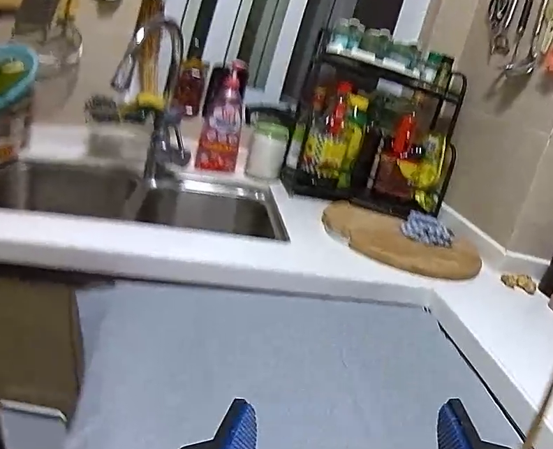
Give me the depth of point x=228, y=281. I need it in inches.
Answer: 25 in
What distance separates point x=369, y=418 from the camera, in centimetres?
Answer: 43 cm
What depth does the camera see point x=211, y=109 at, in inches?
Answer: 42 in
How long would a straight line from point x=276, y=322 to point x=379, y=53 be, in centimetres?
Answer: 72 cm
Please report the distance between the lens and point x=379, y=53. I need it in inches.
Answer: 38 in
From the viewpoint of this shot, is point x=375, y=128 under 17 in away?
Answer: nope
